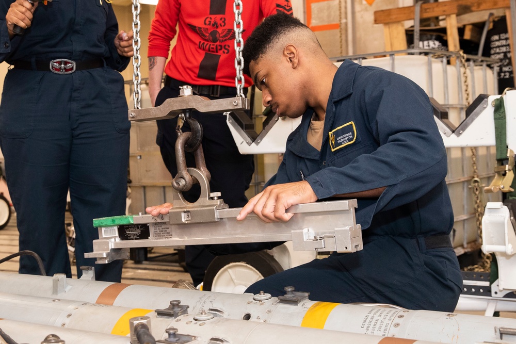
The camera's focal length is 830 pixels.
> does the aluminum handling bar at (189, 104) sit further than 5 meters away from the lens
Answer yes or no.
No.
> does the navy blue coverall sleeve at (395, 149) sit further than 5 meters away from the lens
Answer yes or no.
No.
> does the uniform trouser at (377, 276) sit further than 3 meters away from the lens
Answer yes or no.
No.
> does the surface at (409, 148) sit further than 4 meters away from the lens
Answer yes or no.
No.
